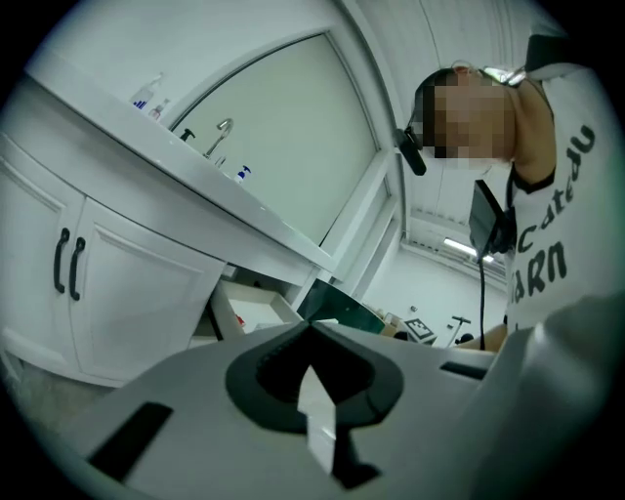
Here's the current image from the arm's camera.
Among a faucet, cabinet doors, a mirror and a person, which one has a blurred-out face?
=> Person
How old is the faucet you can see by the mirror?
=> I can't tell the faucet's age from this photo.
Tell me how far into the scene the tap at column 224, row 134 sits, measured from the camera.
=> Depth: 43.4 cm.
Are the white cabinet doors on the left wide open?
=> No, the white cabinet doors on the left are closed.
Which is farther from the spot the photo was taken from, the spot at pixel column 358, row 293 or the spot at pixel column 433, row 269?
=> the spot at pixel column 433, row 269
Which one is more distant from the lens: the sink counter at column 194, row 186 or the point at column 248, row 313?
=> The point at column 248, row 313, I'd say.
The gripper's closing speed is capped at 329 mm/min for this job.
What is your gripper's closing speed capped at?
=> 329 mm/min
